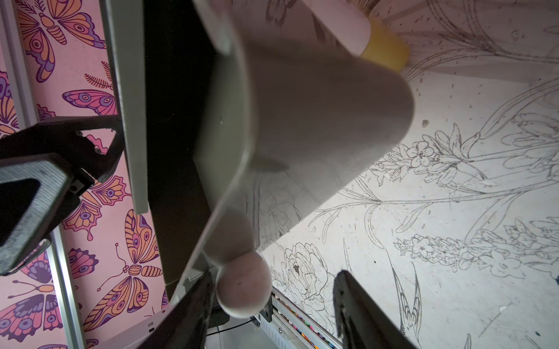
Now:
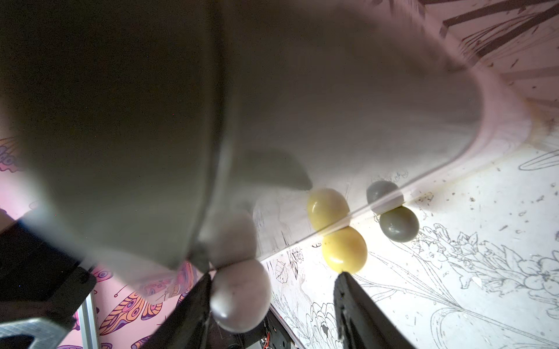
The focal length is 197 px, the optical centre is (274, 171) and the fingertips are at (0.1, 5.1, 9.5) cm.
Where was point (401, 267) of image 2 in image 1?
[343, 187]
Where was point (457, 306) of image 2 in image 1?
[378, 201]
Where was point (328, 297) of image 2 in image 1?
[296, 238]
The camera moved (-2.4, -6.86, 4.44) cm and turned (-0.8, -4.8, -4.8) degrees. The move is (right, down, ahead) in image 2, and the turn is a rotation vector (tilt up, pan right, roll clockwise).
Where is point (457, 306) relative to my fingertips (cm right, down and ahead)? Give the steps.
Match in image 1: (378, 201)
Lens distortion: small
Corrected for the turn = (378, 201) rotated by (0.8, 4.8, 4.8) degrees = (397, 209)
Disparity in y = 209 − 306 = -97 px
Pixels from centre = 209 − 171 = 38 px
Depth = (focal length × move down − pixels from centre × move ahead) ÷ disparity = (197 × (-6.86) − 38 × 4.44) ÷ (-97) = (-1351.42 − 168.72) ÷ (-97) = -1520.14 ÷ (-97) = 15.7 cm
Right of the camera ≈ 14.6 cm
Down from the camera ≈ 10.1 cm
Offset = (right, down, depth) − fingertips = (14.6, 10.1, 15.7) − (0.1, 5.1, 9.5) = (14.5, 5.0, 6.2) cm
Would the fingertips close on that exact spot? no
